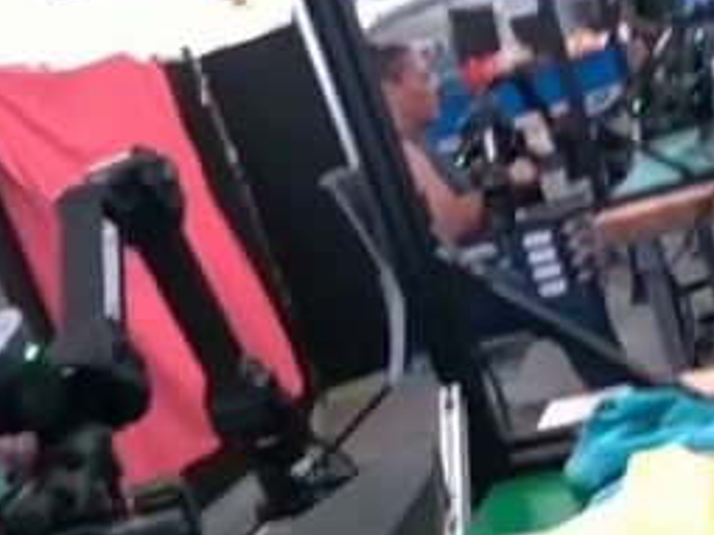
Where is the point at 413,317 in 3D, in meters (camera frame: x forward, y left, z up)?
(0.895, -0.058, -0.050)

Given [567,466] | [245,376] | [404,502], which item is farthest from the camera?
[245,376]

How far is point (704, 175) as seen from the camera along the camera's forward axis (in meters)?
2.219

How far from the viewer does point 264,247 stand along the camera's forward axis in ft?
14.688

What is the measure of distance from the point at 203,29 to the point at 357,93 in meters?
4.195

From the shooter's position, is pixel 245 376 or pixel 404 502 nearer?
pixel 404 502

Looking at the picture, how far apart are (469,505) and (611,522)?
0.865 ft

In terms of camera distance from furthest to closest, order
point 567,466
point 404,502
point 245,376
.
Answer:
point 245,376 → point 567,466 → point 404,502

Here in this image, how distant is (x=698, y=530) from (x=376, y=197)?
0.465 meters

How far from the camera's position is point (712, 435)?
0.654 meters

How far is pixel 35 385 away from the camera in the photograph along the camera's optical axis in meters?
0.671

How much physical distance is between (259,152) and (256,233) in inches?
14.93

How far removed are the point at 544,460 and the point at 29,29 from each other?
4149mm

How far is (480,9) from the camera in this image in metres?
4.757

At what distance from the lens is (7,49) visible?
433.0 cm

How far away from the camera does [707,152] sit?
7.970ft

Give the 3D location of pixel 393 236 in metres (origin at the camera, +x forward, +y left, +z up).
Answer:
(0.887, -0.039, 0.029)

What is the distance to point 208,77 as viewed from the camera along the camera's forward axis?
446.8 centimetres

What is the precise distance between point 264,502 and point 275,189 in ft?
11.328

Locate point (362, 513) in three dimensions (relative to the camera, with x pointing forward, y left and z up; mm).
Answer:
(80, -1, -22)

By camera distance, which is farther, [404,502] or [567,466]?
[567,466]

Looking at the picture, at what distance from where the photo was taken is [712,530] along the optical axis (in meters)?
0.526
